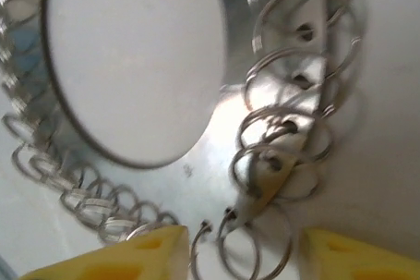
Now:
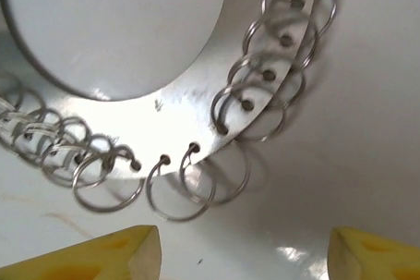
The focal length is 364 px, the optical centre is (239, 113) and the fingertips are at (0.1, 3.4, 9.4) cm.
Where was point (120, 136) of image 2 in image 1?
[163, 202]
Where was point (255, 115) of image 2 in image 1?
[285, 175]
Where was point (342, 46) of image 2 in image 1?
[376, 78]
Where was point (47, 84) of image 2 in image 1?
[98, 156]
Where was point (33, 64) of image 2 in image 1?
[86, 138]
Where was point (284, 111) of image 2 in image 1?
[317, 169]
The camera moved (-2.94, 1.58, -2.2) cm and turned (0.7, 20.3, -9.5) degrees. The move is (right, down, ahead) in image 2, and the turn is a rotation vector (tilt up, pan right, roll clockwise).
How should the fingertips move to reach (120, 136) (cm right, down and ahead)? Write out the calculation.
Same point in image 1: (163, 202)
Lens distortion: small
Without the rotation = (163, 202) rotated by (-0.7, -20.3, 9.5) degrees = (-7, 194)
Shift in x = -7 - 120 = -127 px
Pixels from centre = -7 - 239 = -246 px
Depth = (focal length × move right - pixels from centre × move ahead) / shift = (364 × (-2.94) - (-246) × (-2.2)) / (-127) = (-1070.16 - 541.2) / (-127) = -1611.36 / (-127) = 12.7 cm
Right of the camera = (x - centre x) × depth / focal length = (120 - 239) × 12.7 / 364 = -4.2 cm
Down from the camera = (y - centre y) × depth / focal length = (136 - 113) × 12.7 / 364 = 0.8 cm
Offset = (right, down, depth) - fingertips = (-4.2, 0.8, 12.7) - (0.1, 3.4, 9.4) = (-4.3, -2.6, 3.3) cm
Between the fingers? no
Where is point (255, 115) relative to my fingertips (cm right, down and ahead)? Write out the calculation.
Same point in image 1: (285, 175)
Lens distortion: small
Without the rotation = (285, 175) rotated by (-0.7, -20.3, 9.5) degrees = (143, 177)
Shift in x = 143 - 255 = -112 px
Pixels from centre = 143 - 239 = -96 px
Depth = (focal length × move right - pixels from centre × move ahead) / shift = (364 × (-2.94) - (-96) × (-2.2)) / (-112) = (-1070.16 - 211.2) / (-112) = -1281.36 / (-112) = 11.4 cm
Right of the camera = (x - centre x) × depth / focal length = (255 - 239) × 11.4 / 364 = 0.5 cm
Down from the camera = (y - centre y) × depth / focal length = (115 - 113) × 11.4 / 364 = 0.1 cm
Offset = (right, down, depth) - fingertips = (0.5, 0.1, 11.4) - (0.1, 3.4, 9.4) = (0.4, -3.3, 2.0) cm
Between the fingers? no
